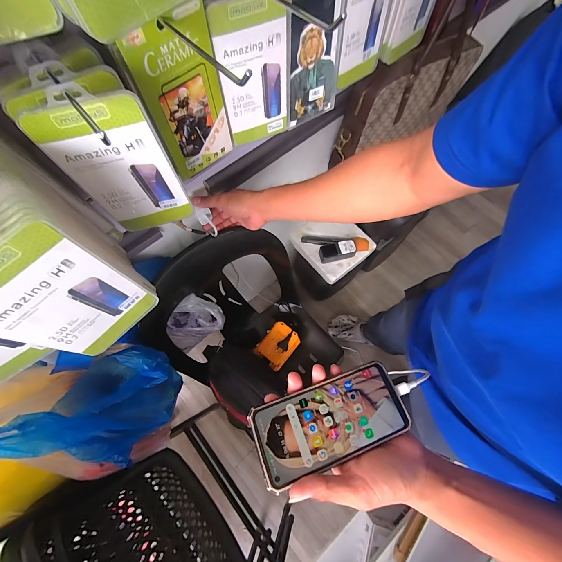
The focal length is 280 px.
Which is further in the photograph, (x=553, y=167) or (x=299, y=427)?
(x=299, y=427)

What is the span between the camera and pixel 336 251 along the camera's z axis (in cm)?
101.1

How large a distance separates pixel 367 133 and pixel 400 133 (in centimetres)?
13.4

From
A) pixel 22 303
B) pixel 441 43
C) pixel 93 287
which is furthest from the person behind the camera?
pixel 441 43

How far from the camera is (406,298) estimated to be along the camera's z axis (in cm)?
62.1

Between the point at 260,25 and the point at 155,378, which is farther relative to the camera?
the point at 155,378

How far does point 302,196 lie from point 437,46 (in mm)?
500

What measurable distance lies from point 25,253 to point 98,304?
86mm

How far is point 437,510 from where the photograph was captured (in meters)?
0.264

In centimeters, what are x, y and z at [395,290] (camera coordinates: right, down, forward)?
(55.0, 4.4, 134.3)

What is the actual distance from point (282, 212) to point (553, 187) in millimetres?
349

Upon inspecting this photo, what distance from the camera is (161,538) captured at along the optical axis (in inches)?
24.01

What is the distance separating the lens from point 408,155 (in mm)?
330

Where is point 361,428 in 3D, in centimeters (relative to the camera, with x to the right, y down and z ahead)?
(8.6, 15.6, 29.6)

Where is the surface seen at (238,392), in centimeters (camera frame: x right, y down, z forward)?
(-9.6, 25.4, 63.6)

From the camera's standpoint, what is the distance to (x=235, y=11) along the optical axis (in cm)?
27.5

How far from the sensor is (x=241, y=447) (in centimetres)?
117.3

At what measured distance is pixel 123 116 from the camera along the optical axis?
22.7 centimetres

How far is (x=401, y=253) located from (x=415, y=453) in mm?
1257

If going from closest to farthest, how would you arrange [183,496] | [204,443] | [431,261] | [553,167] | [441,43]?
[553,167], [441,43], [183,496], [204,443], [431,261]

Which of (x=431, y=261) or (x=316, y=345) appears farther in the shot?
(x=431, y=261)

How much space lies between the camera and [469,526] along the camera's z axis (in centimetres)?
25.9

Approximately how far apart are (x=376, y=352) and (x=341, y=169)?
3.350 feet
